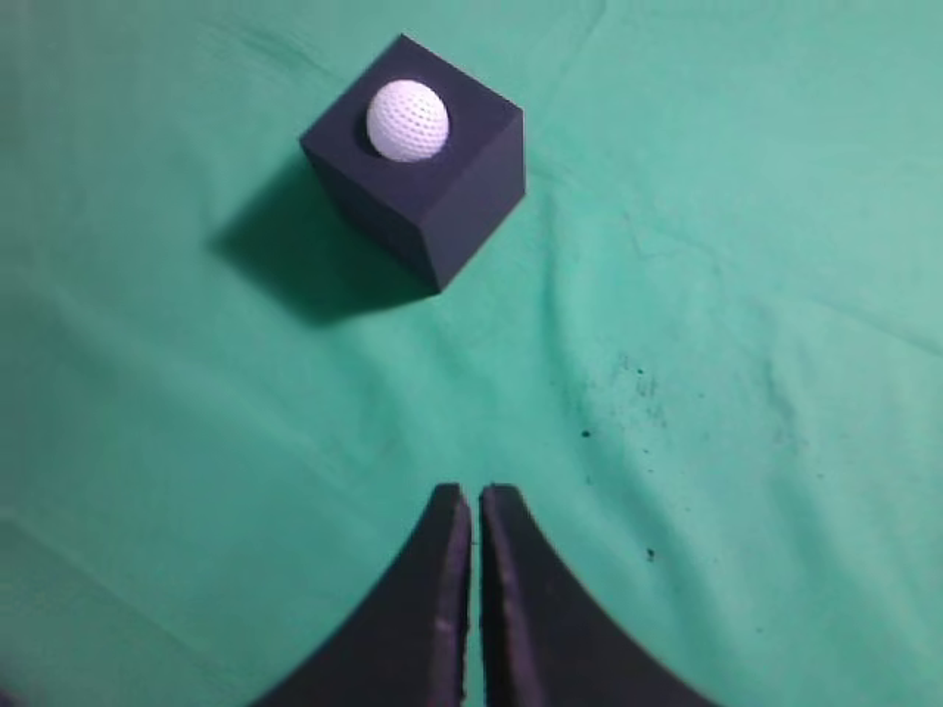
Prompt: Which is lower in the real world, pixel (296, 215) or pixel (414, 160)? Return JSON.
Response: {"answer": "pixel (296, 215)"}

